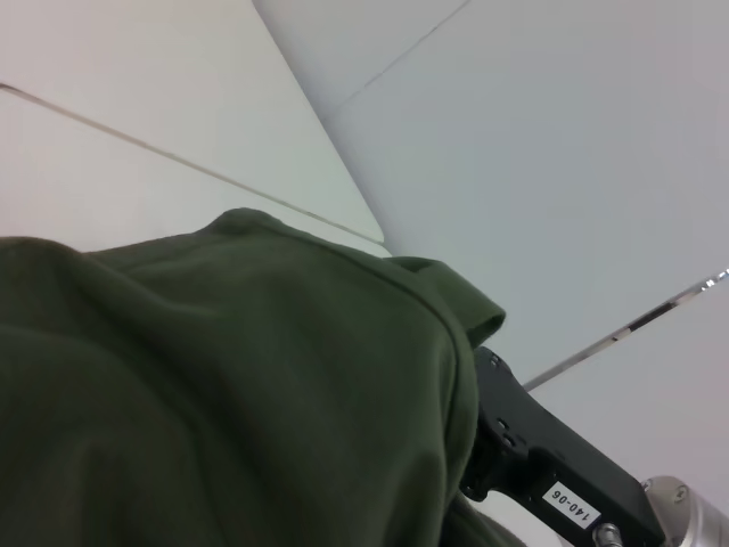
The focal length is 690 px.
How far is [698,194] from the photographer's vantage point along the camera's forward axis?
2.059 ft

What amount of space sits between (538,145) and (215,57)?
0.322 metres

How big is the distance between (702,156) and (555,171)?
12.8 centimetres

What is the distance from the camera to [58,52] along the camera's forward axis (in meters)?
0.386

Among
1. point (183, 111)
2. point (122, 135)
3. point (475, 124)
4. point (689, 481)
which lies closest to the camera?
point (122, 135)

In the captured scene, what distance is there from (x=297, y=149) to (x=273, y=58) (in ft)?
0.575

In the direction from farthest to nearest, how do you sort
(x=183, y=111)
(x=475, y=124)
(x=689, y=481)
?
(x=475, y=124) → (x=689, y=481) → (x=183, y=111)

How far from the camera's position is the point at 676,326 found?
625 mm

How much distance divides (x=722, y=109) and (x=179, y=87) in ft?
1.546

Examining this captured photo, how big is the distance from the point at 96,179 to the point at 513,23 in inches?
20.55

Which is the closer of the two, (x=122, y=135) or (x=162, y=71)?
(x=122, y=135)

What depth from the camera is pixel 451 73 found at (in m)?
0.747

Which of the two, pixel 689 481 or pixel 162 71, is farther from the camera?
pixel 689 481

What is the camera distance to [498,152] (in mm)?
715

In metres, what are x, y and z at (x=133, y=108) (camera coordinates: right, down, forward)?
(-0.135, -0.103, 0.423)

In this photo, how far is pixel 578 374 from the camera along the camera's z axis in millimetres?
657

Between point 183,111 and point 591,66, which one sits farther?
point 591,66

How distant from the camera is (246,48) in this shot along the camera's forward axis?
70.9 cm

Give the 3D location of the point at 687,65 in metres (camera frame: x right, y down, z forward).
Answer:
(0.304, -0.195, 0.643)

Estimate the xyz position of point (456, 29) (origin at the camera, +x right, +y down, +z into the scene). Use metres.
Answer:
(0.107, -0.268, 0.750)

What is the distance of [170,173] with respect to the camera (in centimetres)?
41.6

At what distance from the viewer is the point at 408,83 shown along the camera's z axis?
2.522 ft

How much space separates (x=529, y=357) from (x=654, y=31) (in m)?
0.330
